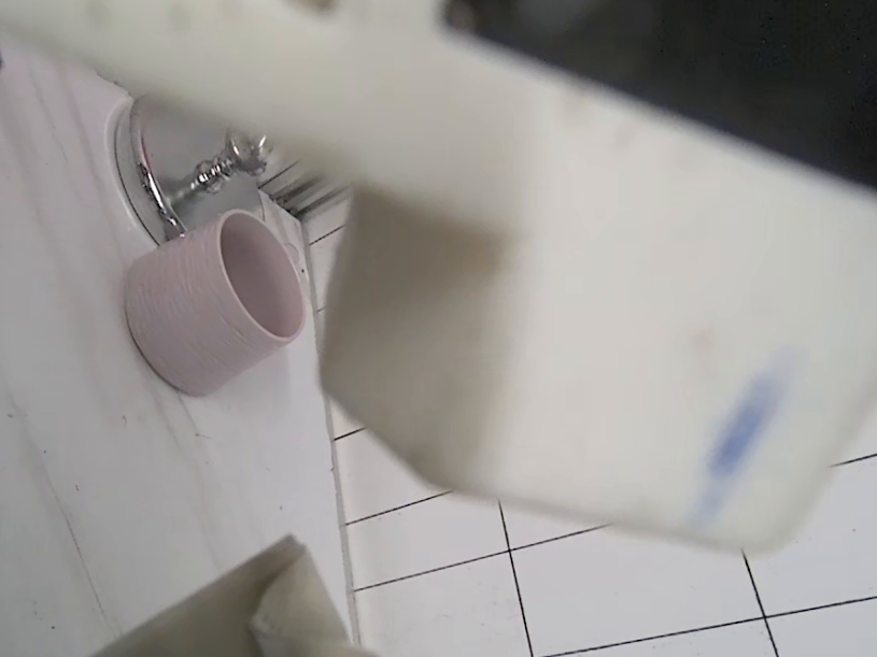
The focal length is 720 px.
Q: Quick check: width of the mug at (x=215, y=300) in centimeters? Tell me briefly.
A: Maybe 12.1cm.
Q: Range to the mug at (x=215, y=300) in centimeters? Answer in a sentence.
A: It's 46.1cm away.
